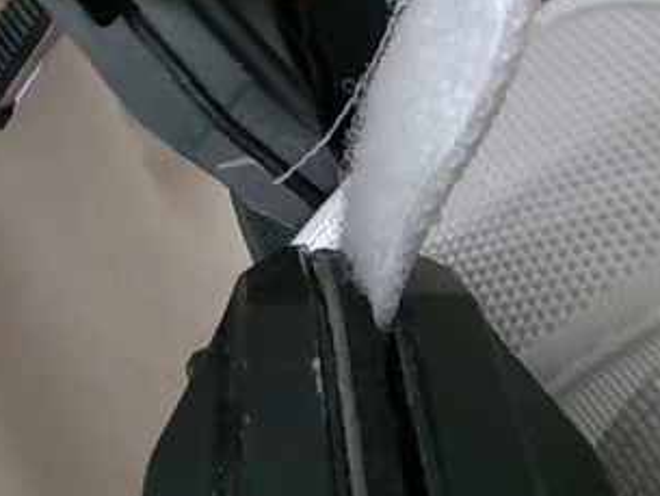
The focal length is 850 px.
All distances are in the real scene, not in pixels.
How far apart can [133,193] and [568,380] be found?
0.13 m

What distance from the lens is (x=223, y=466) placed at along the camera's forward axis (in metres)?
0.06

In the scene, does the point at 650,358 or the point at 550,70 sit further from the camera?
the point at 550,70

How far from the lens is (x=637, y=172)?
0.09 meters

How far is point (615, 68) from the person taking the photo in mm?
101

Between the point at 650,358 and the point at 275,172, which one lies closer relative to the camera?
the point at 650,358

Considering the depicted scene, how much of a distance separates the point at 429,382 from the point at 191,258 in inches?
4.92

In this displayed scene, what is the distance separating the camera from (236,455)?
0.204 ft

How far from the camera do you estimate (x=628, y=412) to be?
84 millimetres

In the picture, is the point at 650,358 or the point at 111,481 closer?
the point at 650,358

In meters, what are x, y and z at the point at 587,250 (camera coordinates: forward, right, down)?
(0.092, 0.027, 0.000)

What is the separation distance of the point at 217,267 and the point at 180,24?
0.210 ft

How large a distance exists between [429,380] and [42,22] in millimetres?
127

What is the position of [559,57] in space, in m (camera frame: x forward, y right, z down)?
(0.107, 0.029, -0.024)

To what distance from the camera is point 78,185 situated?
0.21 metres

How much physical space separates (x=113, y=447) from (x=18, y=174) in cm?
8.1

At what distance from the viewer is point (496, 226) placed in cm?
10.1

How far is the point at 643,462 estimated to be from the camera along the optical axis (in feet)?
0.27

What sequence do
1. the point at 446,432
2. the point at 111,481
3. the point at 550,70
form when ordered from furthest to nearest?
1. the point at 111,481
2. the point at 550,70
3. the point at 446,432

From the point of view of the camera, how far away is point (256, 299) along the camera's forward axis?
0.245ft

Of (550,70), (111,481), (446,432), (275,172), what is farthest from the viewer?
(111,481)

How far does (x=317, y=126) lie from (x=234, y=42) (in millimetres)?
19

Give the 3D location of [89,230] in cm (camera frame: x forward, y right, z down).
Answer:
(20.3, -5.9, -0.4)
